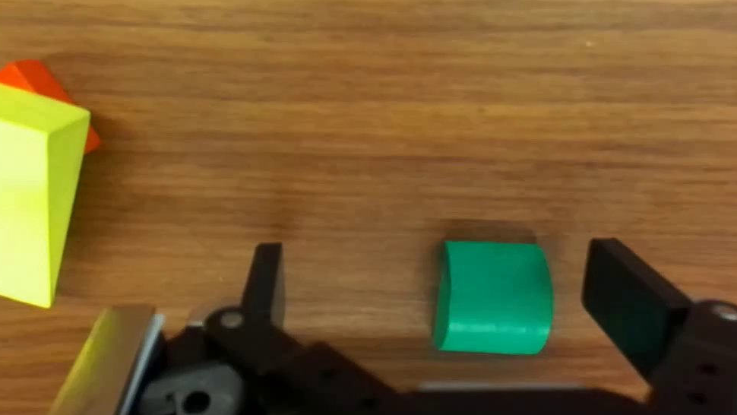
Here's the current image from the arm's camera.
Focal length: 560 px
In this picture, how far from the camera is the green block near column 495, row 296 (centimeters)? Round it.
15
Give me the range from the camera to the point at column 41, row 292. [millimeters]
154
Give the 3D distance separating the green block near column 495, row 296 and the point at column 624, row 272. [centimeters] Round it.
3
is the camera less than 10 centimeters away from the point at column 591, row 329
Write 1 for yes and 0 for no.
0
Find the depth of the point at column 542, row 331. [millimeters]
154
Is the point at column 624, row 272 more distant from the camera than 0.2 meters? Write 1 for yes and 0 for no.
0
